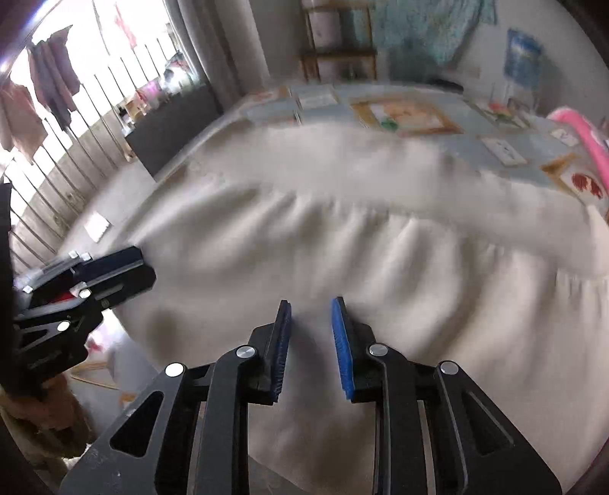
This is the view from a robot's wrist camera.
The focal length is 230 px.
For this image, determine the depth of the spot at pixel 435,349. (Unit: cm) Roughly is fine. 10 centimetres
Between the spot at pixel 341,262 and the spot at pixel 435,349, how far is it (cm)? Roughly is fine. 7 centimetres
Depth check: which is nearer the camera, the spot at pixel 341,262 or the spot at pixel 216,378? the spot at pixel 216,378
Now find how far the spot at pixel 191,345 is from the spot at pixel 216,378. (Unit: cm) Roughly is fine. 7 centimetres
How far is the spot at pixel 248,190 from where the picture was taken (cm)? Roughly is fine. 18 centimetres
Could you tell me how far apart the spot at pixel 318,389 and the spot at pixel 414,353 really are (cm)? Roughly is fine. 5 centimetres
What depth does the camera see the spot at pixel 414,353 at (cm)? Roughly is fine. 10 centimetres
